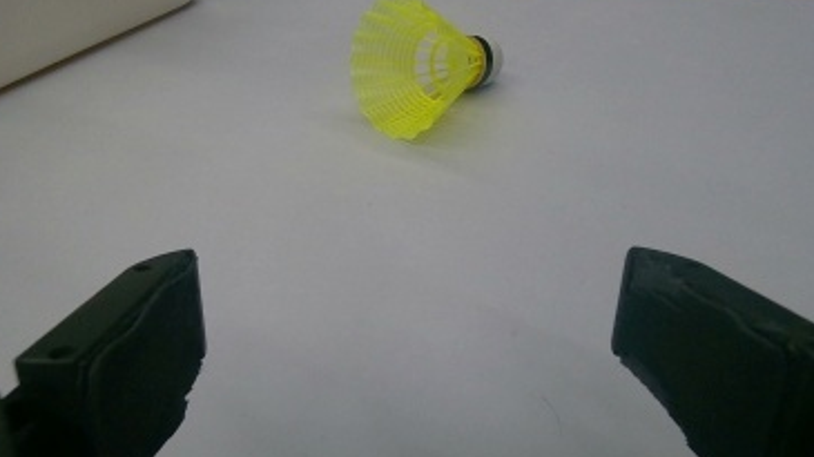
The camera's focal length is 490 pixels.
Question: distance from camera to the yellow shuttlecock at (422, 63)? Use a full sentence.
Answer: From the lens, the yellow shuttlecock at (422, 63) is about 26 cm away.

Question: the yellow shuttlecock at (422, 63), width
Use a full sentence.
Answer: Side to side, the width of the yellow shuttlecock at (422, 63) is about 6 cm.

